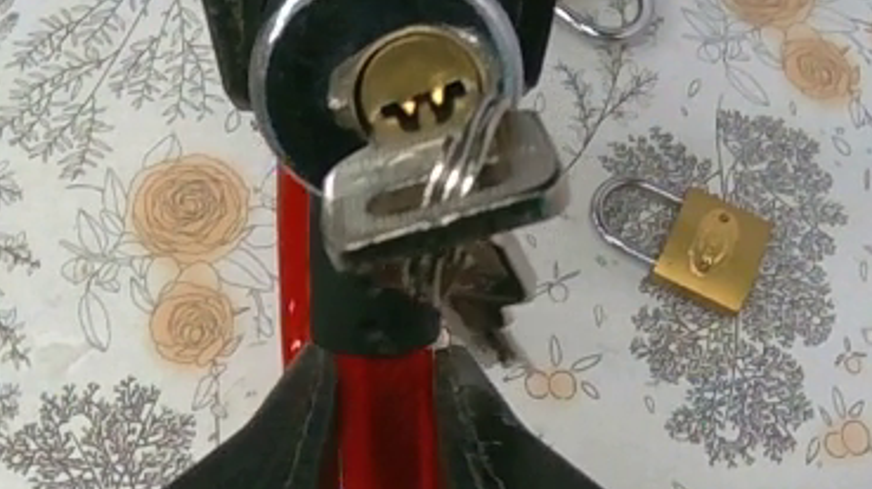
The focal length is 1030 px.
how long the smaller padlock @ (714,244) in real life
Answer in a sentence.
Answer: I'd say 2.3 inches.
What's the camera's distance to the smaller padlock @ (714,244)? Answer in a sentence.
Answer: The camera is 13.3 inches from the smaller padlock @ (714,244).
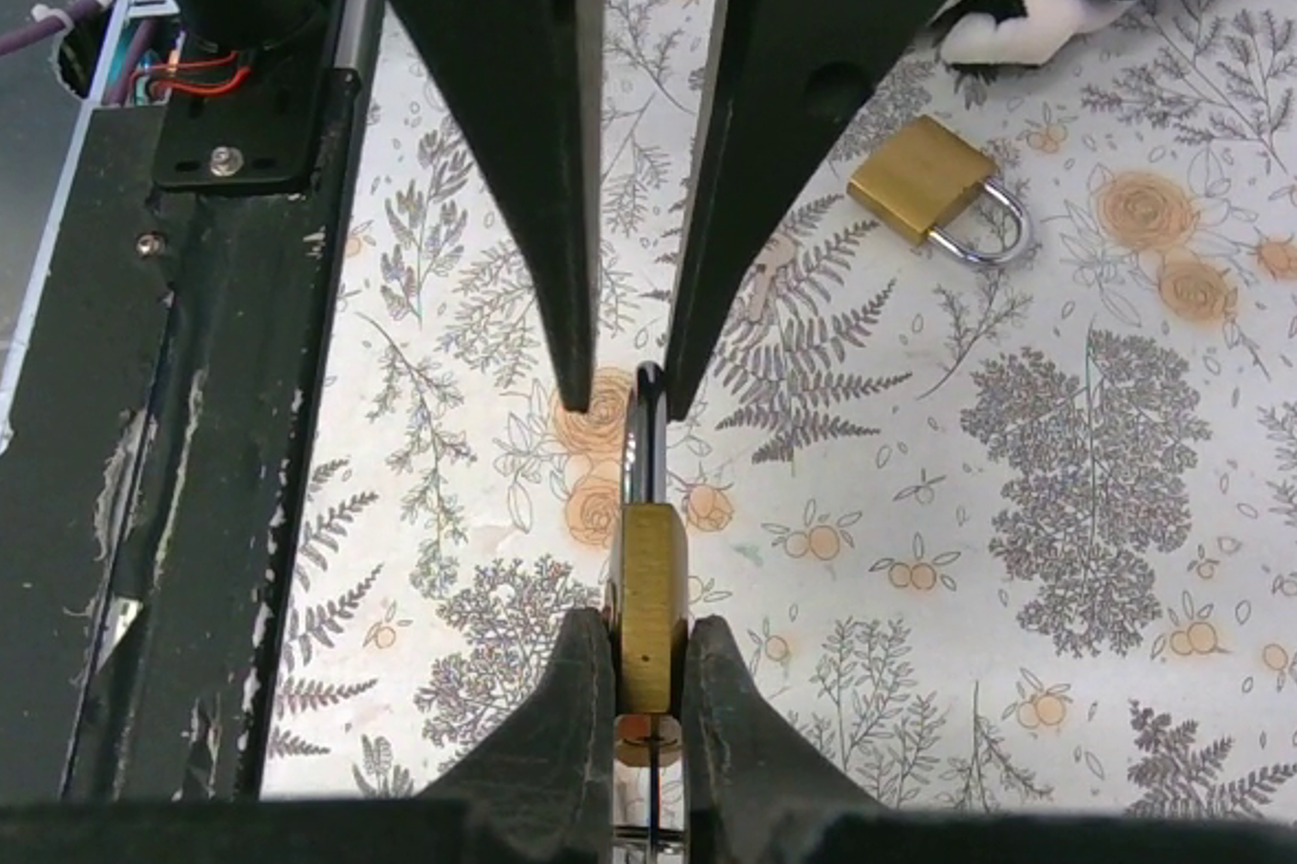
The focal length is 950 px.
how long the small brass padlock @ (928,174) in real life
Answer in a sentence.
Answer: I'd say 2.8 inches.
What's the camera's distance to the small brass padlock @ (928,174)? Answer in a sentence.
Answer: The camera is 15.0 inches from the small brass padlock @ (928,174).
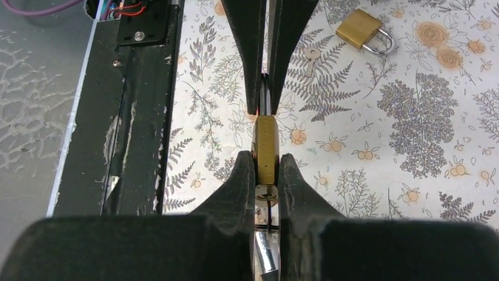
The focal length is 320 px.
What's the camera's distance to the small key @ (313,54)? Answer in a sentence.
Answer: The camera is 16.3 inches from the small key @ (313,54).
